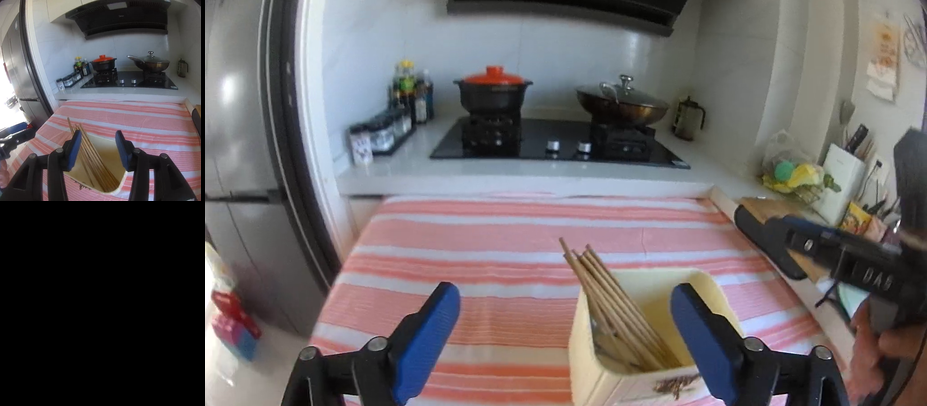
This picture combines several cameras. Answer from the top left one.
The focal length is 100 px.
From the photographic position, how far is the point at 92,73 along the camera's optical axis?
114.7 cm

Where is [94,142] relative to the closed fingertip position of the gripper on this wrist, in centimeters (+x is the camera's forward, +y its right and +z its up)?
(11.6, -1.3, -6.9)

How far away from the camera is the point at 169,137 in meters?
0.287

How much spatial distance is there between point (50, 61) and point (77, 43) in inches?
19.94

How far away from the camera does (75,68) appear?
1029 millimetres

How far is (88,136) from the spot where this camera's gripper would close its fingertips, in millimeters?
135

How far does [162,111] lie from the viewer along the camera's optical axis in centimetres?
42.9

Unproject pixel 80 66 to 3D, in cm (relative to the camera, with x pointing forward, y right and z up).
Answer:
(104.0, -22.4, 40.0)

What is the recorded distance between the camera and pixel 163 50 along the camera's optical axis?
2.415 ft

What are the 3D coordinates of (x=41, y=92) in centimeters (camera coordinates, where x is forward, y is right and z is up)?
(72.9, -52.9, 7.9)

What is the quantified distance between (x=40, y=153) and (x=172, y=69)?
1.319 m

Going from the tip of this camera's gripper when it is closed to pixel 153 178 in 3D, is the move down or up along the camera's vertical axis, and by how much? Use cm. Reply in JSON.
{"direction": "down", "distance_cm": 18.6}

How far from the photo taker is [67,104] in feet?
2.204

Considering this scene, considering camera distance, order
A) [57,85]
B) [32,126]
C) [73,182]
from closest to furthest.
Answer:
1. [73,182]
2. [57,85]
3. [32,126]

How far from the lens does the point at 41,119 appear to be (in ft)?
3.428

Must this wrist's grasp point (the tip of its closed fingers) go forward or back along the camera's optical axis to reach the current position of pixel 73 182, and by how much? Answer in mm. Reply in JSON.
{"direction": "forward", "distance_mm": 89}

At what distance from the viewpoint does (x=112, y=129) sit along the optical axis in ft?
1.327

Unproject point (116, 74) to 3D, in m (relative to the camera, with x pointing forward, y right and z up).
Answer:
(0.894, 0.159, 0.258)

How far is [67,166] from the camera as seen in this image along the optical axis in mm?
61

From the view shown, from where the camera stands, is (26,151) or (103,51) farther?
(103,51)

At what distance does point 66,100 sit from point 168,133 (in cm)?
71.2

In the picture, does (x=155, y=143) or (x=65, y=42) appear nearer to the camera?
(x=155, y=143)

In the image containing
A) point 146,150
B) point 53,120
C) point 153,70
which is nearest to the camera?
point 146,150

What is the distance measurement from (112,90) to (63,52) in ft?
2.244

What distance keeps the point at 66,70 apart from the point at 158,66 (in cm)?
85.8

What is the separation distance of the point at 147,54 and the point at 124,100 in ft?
2.191

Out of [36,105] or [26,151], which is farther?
[36,105]
